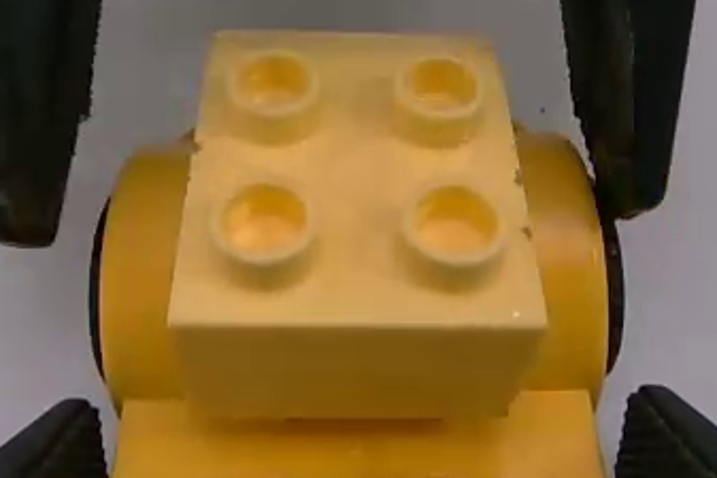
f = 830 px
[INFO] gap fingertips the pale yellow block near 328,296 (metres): 0.031
